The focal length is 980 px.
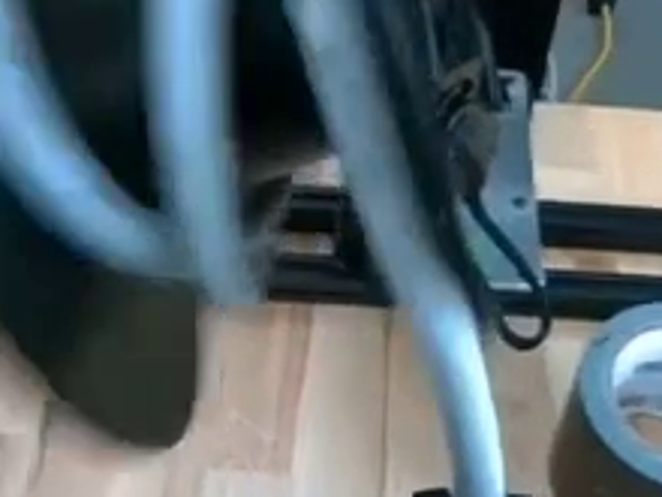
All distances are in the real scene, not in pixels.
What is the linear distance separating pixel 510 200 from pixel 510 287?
0.060m

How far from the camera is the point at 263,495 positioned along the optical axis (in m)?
0.464

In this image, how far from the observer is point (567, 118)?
2.172 feet

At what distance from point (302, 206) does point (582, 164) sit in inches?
7.44

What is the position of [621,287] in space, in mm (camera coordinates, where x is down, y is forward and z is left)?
(22, 544, -165)

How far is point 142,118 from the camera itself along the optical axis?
81 mm

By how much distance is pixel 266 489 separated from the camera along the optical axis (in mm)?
465

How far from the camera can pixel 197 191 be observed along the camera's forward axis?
7.8cm

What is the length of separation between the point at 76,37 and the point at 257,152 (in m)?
0.016

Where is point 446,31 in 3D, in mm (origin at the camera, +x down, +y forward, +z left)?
(-95, 447, -53)

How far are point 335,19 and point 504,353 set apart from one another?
0.471m

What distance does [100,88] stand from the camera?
80 millimetres

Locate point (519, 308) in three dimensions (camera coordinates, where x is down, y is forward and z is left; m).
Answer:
(0.034, 0.533, -0.104)

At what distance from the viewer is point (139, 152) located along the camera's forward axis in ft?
0.266

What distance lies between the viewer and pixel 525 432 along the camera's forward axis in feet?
1.604

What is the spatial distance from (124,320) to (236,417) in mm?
417

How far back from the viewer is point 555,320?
1.767ft
